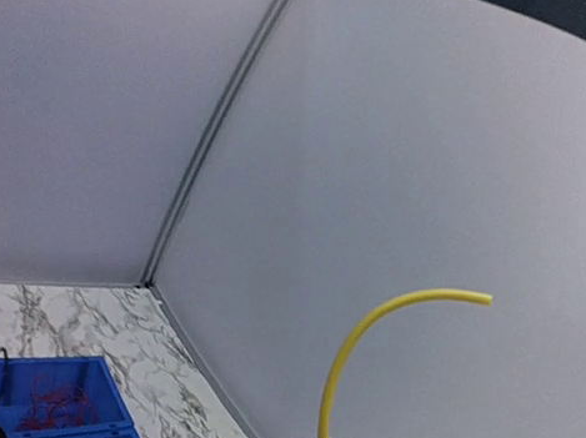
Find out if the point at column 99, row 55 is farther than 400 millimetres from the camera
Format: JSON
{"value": true}

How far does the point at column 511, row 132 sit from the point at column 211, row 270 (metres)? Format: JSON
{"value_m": 0.709}

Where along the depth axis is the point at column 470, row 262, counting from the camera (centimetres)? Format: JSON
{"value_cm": 59.8}

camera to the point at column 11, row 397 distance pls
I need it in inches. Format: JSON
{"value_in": 22.3}

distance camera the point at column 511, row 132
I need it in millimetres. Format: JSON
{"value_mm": 577}

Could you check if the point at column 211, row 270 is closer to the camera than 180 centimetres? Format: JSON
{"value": true}

